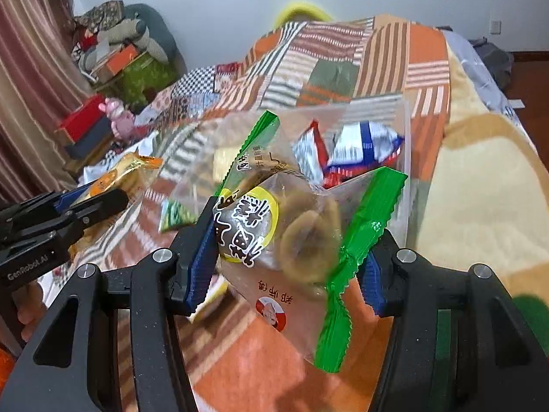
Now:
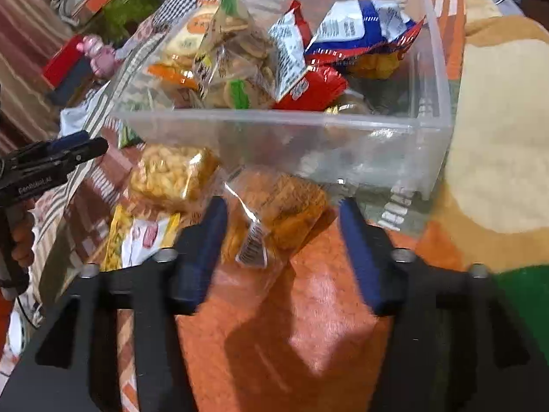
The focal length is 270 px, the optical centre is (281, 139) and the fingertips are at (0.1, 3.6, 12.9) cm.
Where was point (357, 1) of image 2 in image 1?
[359, 125]
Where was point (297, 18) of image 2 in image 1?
[316, 136]
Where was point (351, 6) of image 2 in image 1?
[355, 131]
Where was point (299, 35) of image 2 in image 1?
[317, 153]
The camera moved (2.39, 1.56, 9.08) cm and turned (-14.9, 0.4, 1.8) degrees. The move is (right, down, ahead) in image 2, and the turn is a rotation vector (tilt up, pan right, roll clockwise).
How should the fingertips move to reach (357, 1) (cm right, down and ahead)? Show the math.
Match in image 1: (359, 125)
Lens distortion: too large to triangulate
Estimated depth: about 17.4 cm
Right of the camera: about 5.6 cm
Down from the camera: about -10.2 cm
From the fingertips = (right, down, depth) - fingertips = (5.6, -10.2, 17.4) - (0.1, 3.6, 12.9) = (5.5, -13.8, 4.5) cm
Between the fingers? no
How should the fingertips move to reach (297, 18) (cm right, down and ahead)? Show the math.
Match in image 1: (316, 136)
Lens distortion: too large to triangulate
Estimated depth: about 20.9 cm
Right of the camera: about 1.3 cm
Down from the camera: about -10.2 cm
From the fingertips = (right, down, depth) - fingertips = (1.3, -10.2, 20.9) - (0.1, 3.6, 12.9) = (1.2, -13.8, 8.0) cm
Between the fingers? no
